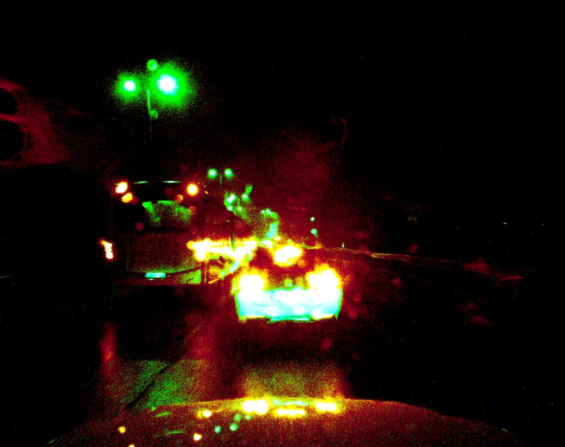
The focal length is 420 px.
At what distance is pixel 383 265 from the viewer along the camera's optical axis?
22744mm

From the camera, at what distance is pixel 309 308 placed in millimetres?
6227

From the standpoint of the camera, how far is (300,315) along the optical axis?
6223 mm

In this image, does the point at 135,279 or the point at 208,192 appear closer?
the point at 135,279

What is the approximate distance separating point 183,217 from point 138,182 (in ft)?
4.99

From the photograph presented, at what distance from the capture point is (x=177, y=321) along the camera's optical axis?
1046 centimetres

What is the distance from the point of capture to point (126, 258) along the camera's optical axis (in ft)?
34.5

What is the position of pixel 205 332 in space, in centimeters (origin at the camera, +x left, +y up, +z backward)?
(132, -182, -701)

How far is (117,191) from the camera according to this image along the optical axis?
10.7m

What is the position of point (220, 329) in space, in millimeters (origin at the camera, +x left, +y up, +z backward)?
(1084, -1842, -7224)

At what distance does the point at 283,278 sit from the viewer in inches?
249

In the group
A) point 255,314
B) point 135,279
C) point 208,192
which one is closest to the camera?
point 255,314

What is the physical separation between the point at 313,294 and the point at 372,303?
414 centimetres

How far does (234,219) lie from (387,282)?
740cm

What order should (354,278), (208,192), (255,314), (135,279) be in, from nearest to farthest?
(255,314) → (135,279) → (208,192) → (354,278)

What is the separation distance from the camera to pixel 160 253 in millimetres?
10580

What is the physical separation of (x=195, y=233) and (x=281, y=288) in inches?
194

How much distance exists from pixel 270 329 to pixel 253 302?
0.47m

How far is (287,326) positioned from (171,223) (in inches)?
201

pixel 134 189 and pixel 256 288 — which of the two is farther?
pixel 134 189

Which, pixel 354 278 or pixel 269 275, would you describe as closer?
pixel 269 275

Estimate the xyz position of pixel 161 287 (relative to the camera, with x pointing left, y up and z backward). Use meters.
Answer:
(3.11, -1.62, -10.57)

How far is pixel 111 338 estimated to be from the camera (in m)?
10.4
